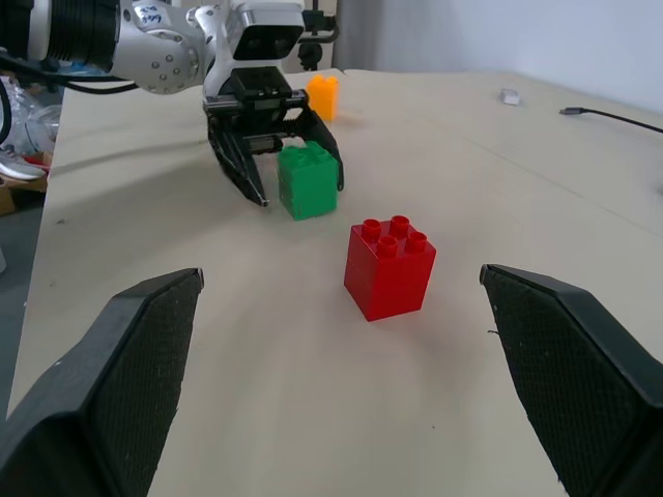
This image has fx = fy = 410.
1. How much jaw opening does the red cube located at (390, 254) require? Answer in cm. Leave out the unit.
4.1
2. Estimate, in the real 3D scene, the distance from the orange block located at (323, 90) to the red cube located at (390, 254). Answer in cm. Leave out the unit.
32.0
